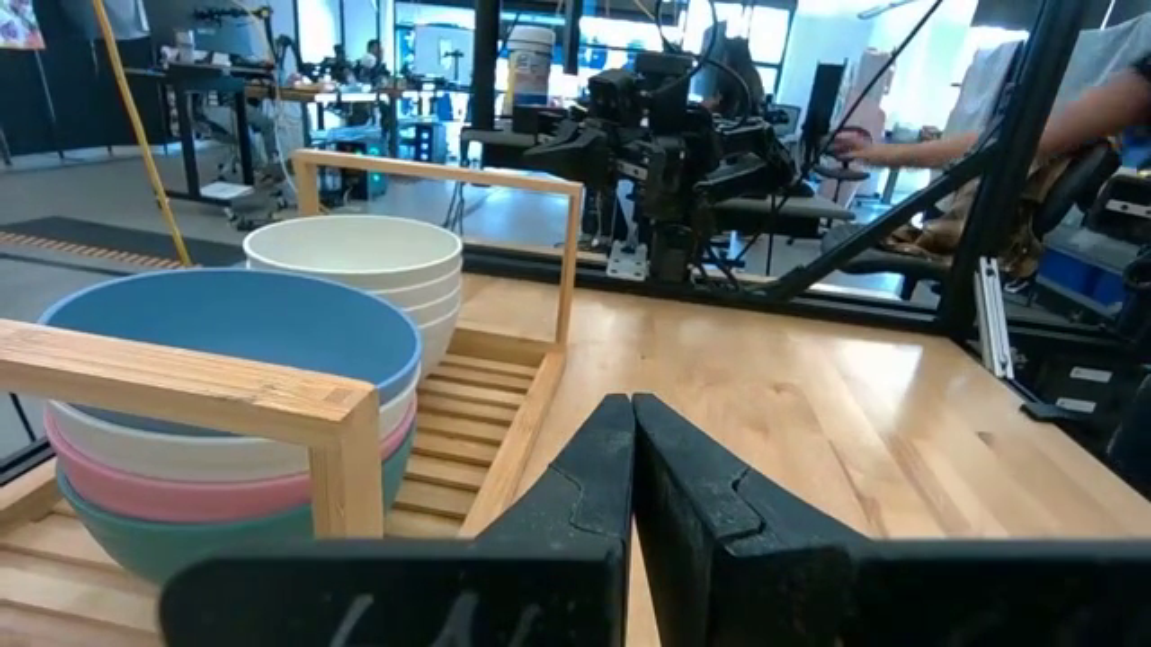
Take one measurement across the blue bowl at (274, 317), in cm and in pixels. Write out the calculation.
Actual size ≈ 14.3 cm
Opposite edges: (104, 283), (419, 357)
Size in the image = √((419 − 104)² + (357 − 283)²) = 324 px
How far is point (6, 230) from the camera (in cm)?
302.5
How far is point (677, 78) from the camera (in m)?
0.634
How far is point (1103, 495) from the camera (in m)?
0.439
